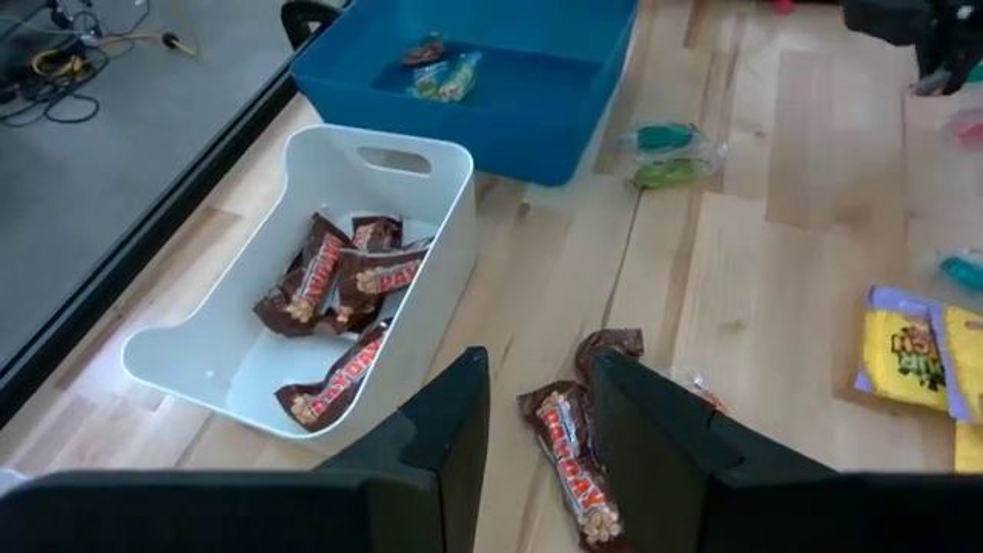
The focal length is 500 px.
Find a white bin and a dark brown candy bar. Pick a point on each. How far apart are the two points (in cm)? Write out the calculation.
White bin: at (212, 360), depth ≈ 30.8 cm
Dark brown candy bar: at (377, 229), depth ≈ 35.2 cm
Difference across the image ≈ 12.6 cm
Depth difference = 35.2 - 30.8 = 4.4 cm
Straight-line distance = sqrt(difference across the image^2 + depth difference^2) = sqrt(12.6^2 + 4.4^2) = 13.3 cm
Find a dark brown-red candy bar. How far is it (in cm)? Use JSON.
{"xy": [315, 401], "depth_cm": 28.4}
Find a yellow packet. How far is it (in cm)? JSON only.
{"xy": [902, 370], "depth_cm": 26.9}
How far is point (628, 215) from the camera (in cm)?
36.9
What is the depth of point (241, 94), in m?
2.061
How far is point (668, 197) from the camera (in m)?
0.374
